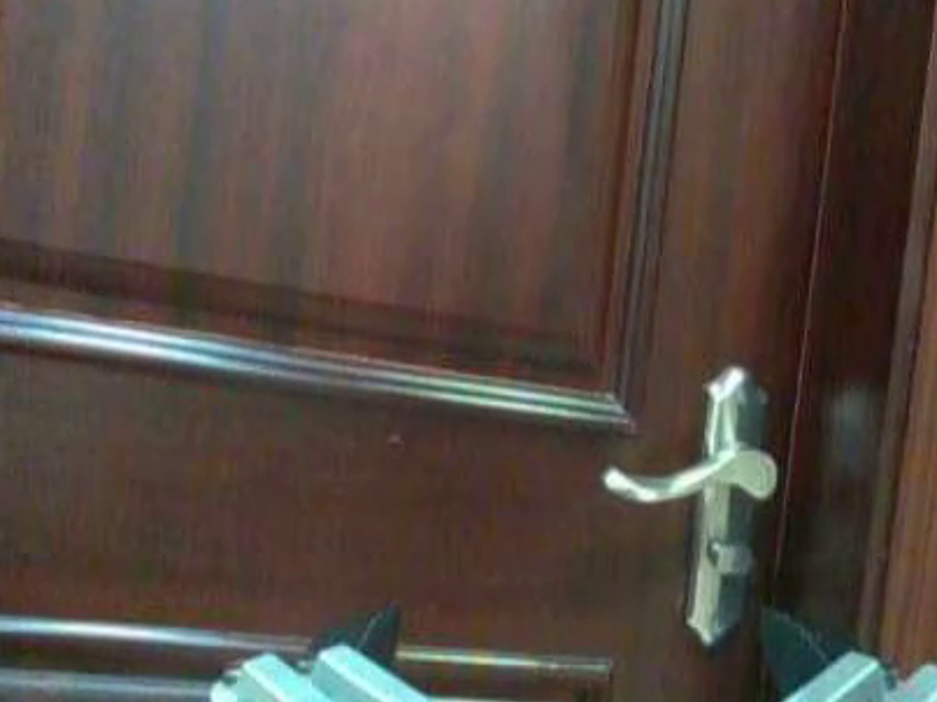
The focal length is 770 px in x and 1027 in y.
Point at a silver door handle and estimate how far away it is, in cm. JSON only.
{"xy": [745, 470], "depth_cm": 52.4}
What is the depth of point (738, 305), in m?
0.562
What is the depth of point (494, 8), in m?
0.512
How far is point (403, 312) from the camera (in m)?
0.518
